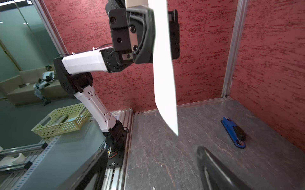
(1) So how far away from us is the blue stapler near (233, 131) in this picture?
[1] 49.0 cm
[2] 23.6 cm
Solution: [1]
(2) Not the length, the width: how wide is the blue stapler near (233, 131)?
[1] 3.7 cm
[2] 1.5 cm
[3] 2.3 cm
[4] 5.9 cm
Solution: [4]
